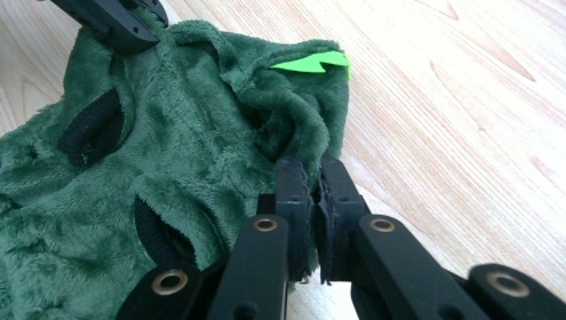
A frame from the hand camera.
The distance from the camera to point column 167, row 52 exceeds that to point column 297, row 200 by 5.8 cm.
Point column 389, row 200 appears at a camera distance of 17.2 cm.
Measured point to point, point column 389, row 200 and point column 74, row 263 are 15.7 cm apart.
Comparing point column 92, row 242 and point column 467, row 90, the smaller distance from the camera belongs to point column 92, row 242.
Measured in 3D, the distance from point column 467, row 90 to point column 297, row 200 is 18.6 cm.
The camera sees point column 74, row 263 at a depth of 11.0 cm.
